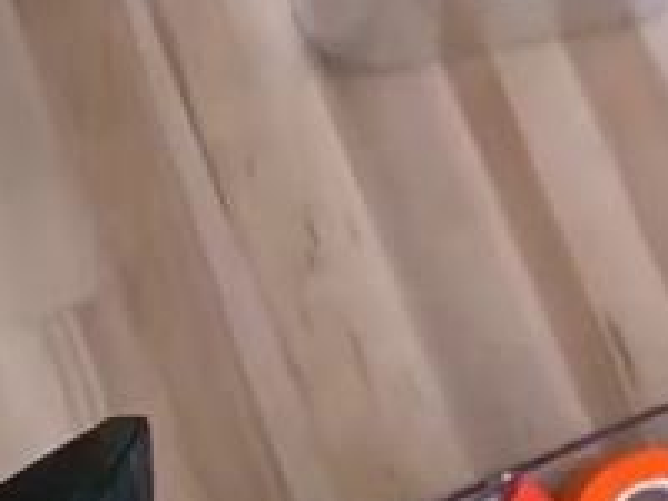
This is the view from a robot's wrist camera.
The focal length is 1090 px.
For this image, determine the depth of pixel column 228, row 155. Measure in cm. 37.6
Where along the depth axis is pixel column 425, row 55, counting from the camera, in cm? 38.6
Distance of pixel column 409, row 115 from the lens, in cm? 38.3
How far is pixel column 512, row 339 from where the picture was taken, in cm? 37.1
